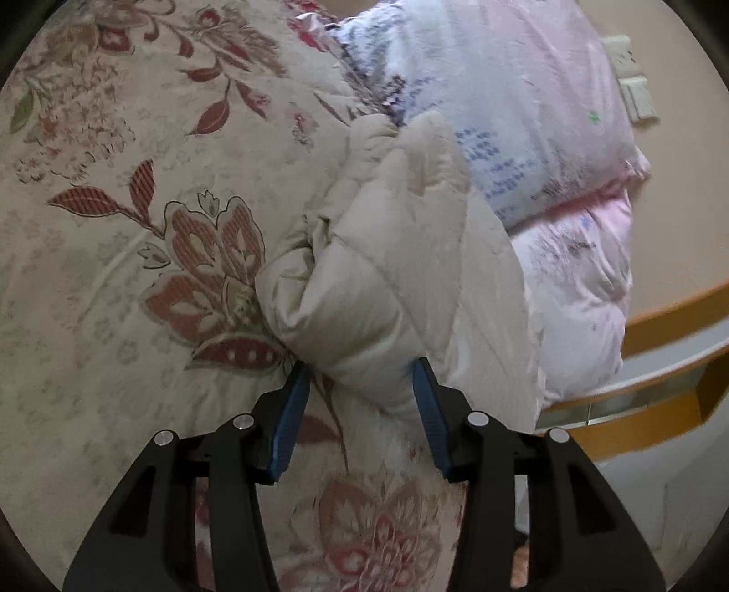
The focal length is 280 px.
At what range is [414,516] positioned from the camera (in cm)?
15.7

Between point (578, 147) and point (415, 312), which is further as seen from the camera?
point (578, 147)

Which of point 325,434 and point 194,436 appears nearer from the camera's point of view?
point 194,436

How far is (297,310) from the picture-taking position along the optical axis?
100mm

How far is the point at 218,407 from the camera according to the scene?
8.4 centimetres

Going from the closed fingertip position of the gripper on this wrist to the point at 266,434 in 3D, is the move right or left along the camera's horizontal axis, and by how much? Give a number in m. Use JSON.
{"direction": "left", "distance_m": 0.028}

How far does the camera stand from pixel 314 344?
105mm

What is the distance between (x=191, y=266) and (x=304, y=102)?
0.160m

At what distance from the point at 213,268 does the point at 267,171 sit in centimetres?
6.4

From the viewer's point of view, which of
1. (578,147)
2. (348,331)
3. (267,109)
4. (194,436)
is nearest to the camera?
(194,436)

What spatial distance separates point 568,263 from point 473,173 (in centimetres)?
22.6

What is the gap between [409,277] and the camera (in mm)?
126

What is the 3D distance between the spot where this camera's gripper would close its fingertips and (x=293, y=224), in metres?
0.080

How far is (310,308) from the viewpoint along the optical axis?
9.8cm

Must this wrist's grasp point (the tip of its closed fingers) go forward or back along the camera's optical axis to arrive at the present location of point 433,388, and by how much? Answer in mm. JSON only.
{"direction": "back", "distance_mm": 33}

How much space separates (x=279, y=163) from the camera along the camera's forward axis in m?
0.139

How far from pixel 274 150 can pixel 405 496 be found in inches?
9.25

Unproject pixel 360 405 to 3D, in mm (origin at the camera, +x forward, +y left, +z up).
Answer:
(147, 1, -60)

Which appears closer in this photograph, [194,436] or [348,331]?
[194,436]

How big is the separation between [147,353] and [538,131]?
415 millimetres

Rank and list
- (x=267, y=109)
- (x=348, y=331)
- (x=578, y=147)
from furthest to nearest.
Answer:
(x=578, y=147) > (x=267, y=109) > (x=348, y=331)

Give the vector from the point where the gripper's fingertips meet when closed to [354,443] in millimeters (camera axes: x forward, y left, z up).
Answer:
(4, 4, -43)

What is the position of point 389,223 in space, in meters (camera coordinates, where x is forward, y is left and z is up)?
(0.123, -0.012, 0.033)

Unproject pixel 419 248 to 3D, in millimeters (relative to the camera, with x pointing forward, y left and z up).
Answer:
(137, -28, 24)

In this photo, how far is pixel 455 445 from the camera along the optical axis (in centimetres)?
7.1

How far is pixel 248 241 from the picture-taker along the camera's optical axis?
0.369 feet

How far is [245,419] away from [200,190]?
90 millimetres
